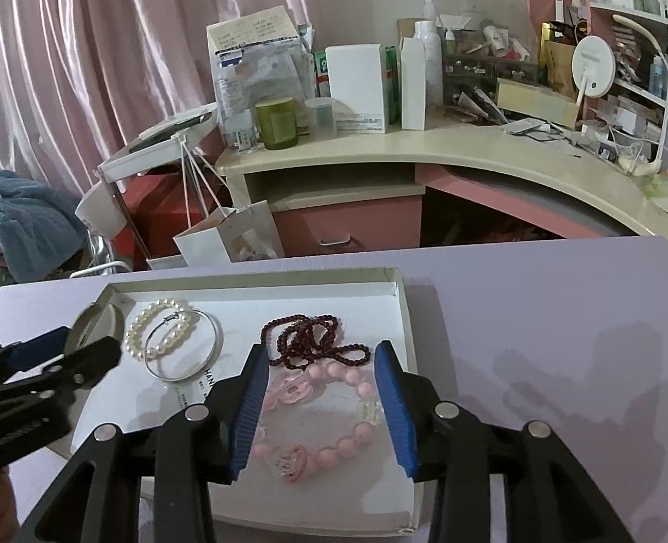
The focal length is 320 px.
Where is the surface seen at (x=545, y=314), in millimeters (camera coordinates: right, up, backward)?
(178, -36, -223)

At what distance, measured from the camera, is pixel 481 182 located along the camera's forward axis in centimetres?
52.3

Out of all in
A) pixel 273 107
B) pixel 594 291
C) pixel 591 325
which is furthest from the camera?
pixel 273 107

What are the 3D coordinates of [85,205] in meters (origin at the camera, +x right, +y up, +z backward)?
(-0.480, 0.129, -0.468)

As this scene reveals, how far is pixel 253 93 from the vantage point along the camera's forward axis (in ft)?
1.769

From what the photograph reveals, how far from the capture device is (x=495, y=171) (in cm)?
52.7

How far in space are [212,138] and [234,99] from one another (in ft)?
0.354

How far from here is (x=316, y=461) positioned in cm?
16.1

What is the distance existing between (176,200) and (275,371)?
0.549 m

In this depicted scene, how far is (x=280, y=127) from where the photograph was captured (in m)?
0.552

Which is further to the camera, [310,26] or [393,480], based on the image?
[310,26]

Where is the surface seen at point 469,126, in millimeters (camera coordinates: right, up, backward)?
(306, 324, -616)

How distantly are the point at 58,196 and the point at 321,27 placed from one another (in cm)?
104.9

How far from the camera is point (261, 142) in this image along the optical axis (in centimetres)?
61.7

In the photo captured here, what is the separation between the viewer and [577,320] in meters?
0.211

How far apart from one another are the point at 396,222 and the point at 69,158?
3.591 feet

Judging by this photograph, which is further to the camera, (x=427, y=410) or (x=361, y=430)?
(x=361, y=430)

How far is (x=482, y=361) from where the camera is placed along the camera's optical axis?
204mm

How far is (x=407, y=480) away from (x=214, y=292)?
0.723 feet

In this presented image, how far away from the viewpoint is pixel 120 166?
1.615 ft

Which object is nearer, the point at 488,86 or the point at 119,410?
the point at 119,410

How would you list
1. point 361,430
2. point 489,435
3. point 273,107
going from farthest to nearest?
point 273,107
point 361,430
point 489,435

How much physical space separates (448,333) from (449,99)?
0.684m
